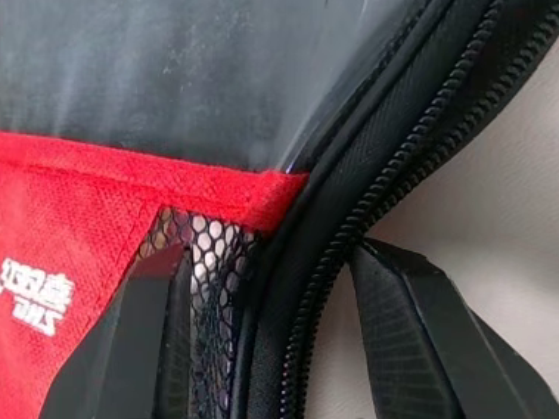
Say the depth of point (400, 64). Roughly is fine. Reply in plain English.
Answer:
The range from the camera to point (400, 64) is 0.08 m.
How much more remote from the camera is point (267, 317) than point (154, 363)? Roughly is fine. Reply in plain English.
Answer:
With point (154, 363) set to zero depth, point (267, 317) sits at 0.03 m.
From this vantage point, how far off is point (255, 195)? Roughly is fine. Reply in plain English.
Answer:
Point (255, 195) has a depth from the camera of 0.09 m.
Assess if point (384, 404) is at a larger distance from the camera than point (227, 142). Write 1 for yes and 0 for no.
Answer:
0
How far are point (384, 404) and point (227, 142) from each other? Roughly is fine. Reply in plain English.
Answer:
In the real scene, point (384, 404) and point (227, 142) are separated by 0.05 m, point to point.
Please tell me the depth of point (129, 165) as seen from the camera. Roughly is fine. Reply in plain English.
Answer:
Point (129, 165) appears at a camera distance of 0.11 m.
